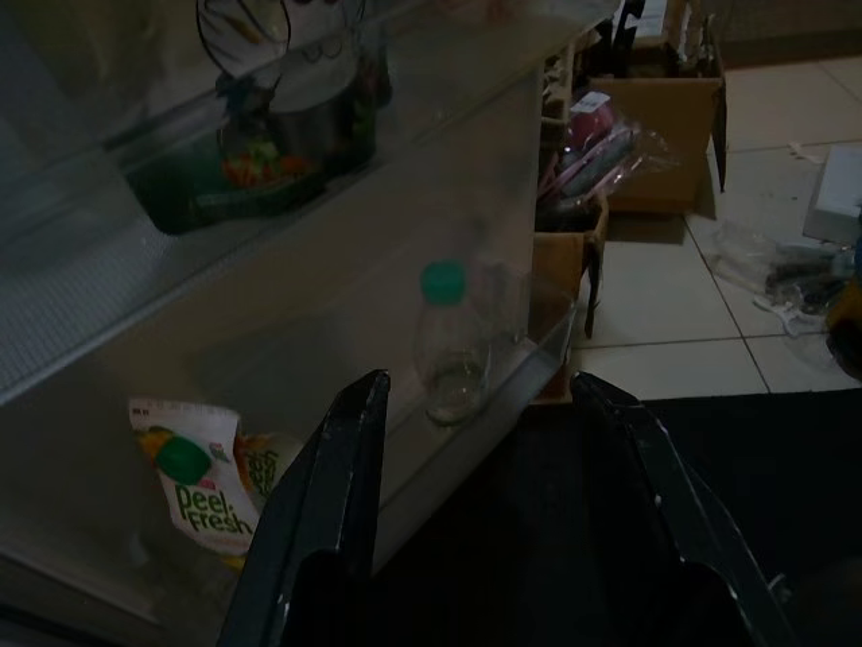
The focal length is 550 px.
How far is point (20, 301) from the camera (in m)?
0.197
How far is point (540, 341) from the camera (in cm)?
55.7
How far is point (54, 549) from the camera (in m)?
0.309
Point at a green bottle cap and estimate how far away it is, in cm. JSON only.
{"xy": [445, 282], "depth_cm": 37.9}
